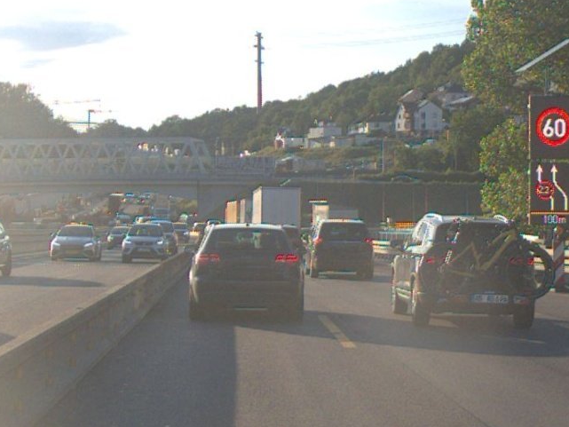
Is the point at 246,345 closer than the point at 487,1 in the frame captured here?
Yes

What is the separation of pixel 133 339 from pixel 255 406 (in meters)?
6.54

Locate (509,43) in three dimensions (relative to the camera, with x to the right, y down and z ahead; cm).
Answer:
(1215, -877, 7748)

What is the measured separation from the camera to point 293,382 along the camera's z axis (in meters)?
13.5

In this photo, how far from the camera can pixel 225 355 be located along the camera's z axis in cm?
1589

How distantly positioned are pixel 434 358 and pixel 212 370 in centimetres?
298

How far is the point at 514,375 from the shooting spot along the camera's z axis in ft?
47.2

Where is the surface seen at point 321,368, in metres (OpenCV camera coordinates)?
(0.38, 1.51, 14.67)

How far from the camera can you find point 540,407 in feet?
39.3

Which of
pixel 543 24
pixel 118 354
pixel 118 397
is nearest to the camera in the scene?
pixel 118 397

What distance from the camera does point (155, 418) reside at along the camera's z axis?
1084 centimetres

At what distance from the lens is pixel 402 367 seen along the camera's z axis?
15.0m

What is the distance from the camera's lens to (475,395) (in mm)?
12535

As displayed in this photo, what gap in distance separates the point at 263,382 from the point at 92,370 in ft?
5.34

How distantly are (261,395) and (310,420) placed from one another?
1.59 m

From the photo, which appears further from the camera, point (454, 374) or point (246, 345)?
point (246, 345)

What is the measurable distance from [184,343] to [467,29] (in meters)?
63.0

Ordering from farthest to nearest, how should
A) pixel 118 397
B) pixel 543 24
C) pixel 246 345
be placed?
1. pixel 543 24
2. pixel 246 345
3. pixel 118 397

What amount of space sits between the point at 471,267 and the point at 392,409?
7889 mm

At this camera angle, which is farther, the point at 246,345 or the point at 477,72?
the point at 477,72

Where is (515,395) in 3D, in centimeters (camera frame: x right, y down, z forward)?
(203, 153, 1265)

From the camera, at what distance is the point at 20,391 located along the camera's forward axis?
985 cm

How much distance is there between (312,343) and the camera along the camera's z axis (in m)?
17.7
